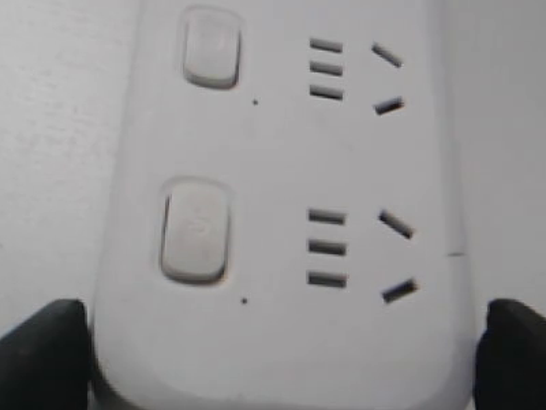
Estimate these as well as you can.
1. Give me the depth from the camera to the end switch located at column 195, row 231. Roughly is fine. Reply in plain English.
Looking through the camera, the end switch located at column 195, row 231 is about 12 cm away.
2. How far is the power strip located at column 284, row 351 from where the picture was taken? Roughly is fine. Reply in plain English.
From the lens, the power strip located at column 284, row 351 is about 12 cm away.
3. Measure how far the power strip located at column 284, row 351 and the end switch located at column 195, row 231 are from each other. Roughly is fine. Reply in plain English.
The distance of the power strip located at column 284, row 351 from the end switch located at column 195, row 231 is about 3 cm.
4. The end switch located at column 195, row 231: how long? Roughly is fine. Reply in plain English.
The longest measurement of the end switch located at column 195, row 231 is around 2 cm.
